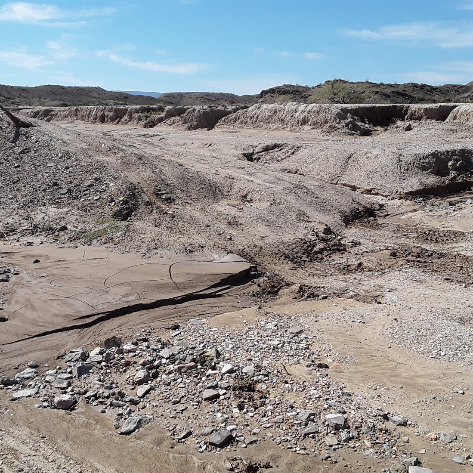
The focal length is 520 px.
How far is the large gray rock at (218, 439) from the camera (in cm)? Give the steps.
Edges: (209, 444), (230, 431)
Actual size: about 20.1 cm
Apparent size = sqrt((230 - 209)^2 + (444 - 431)^2) = 25 px
Depth = focal length * actual size / apparent size = 520 * 20.1 / 25 = 418.1 cm
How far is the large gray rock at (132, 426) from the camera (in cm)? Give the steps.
Edges: (119, 434), (144, 417)
Actual size: about 25.5 cm
Apparent size = sqrt((144 - 119)^2 + (434 - 417)^2) = 30 px
Depth = focal length * actual size / apparent size = 520 * 25.5 / 30 = 442.0 cm
